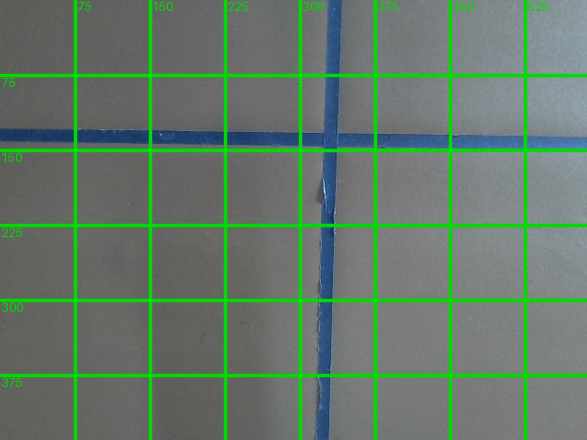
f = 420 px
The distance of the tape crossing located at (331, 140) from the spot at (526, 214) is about 15.2 cm.
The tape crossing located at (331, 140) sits 30.7 cm from the camera.
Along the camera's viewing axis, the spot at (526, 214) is 30.7 cm out.
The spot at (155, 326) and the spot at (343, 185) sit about 17.7 cm from each other.
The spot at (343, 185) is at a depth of 30.9 cm.
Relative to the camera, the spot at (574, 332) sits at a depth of 31.3 cm.
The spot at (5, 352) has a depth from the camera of 32.7 cm.
